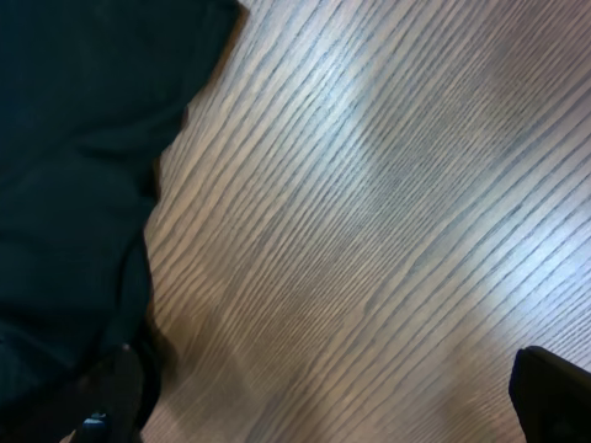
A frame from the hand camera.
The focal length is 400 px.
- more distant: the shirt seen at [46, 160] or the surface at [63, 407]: The shirt seen at [46, 160].
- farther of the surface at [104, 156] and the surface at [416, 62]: The surface at [104, 156].
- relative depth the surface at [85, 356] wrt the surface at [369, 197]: 11 cm.
